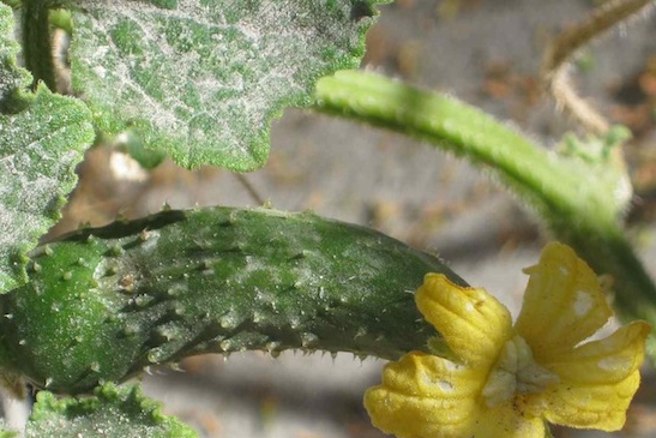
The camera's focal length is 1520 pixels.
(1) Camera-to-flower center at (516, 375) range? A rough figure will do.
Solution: 207 mm
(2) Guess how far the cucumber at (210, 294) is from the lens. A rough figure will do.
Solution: 218 mm
